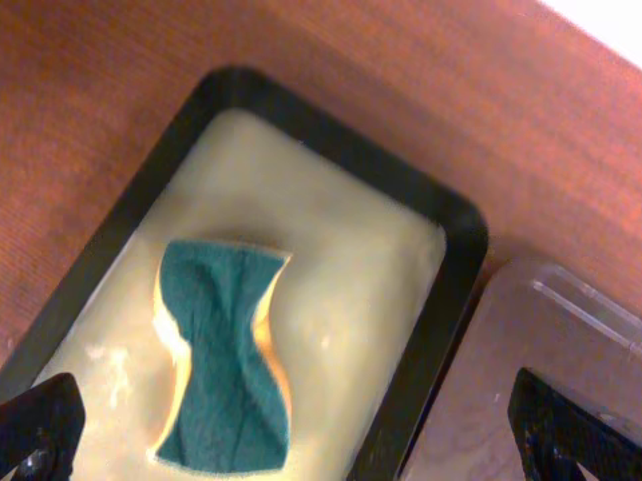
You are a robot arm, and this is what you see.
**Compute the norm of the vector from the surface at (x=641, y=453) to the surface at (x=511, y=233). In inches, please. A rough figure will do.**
That's roughly 11 inches.

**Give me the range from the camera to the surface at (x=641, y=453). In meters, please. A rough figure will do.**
That's 0.06 meters.

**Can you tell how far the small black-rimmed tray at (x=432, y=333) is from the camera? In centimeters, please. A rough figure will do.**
Approximately 26 centimeters.

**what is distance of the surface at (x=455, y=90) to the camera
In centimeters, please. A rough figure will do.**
I'd estimate 33 centimeters.

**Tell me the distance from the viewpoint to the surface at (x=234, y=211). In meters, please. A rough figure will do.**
I'd say 0.26 meters.

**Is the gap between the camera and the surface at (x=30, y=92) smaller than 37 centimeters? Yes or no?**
Yes.

